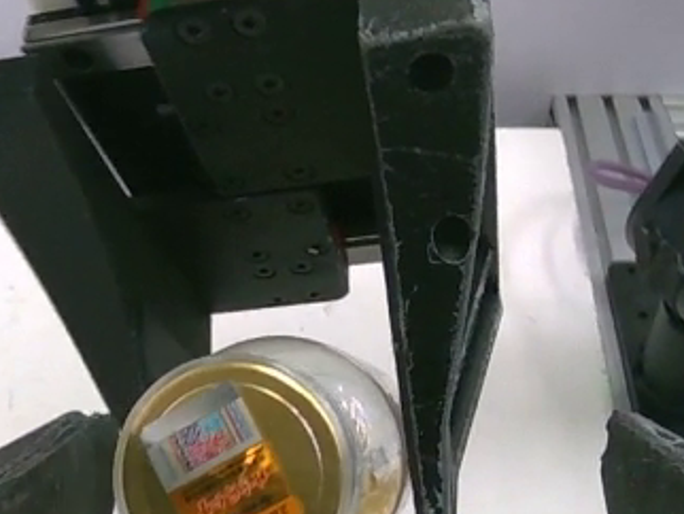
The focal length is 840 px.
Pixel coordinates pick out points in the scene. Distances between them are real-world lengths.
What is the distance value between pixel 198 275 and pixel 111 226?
0.04 m

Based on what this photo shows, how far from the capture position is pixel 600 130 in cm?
66.0

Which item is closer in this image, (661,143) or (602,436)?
(602,436)

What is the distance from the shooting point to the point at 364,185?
19.8 centimetres

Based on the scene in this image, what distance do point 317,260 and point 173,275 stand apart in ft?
0.12

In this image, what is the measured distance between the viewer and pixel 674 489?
0.365ft

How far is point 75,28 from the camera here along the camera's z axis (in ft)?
0.52

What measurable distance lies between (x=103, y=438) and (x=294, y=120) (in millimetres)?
71

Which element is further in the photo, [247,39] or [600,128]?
[600,128]

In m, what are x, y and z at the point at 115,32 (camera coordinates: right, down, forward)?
(-0.042, -0.041, 0.158)

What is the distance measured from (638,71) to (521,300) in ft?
0.89

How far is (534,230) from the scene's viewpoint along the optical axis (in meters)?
0.57

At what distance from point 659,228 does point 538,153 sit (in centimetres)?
25.5

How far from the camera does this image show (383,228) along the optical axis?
162mm

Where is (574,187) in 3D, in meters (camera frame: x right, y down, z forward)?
(0.168, -0.049, 0.606)

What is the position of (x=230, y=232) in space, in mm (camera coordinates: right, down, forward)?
(-26, -5, 199)

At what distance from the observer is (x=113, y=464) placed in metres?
0.14

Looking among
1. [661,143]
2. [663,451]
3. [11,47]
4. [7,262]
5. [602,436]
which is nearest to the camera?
[663,451]

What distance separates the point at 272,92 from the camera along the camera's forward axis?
162 millimetres

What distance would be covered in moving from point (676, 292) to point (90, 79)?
301mm

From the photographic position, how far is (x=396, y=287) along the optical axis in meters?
0.16

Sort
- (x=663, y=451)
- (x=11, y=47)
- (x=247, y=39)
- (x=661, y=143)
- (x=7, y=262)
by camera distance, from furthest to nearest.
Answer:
(x=11, y=47) > (x=661, y=143) > (x=7, y=262) > (x=247, y=39) > (x=663, y=451)
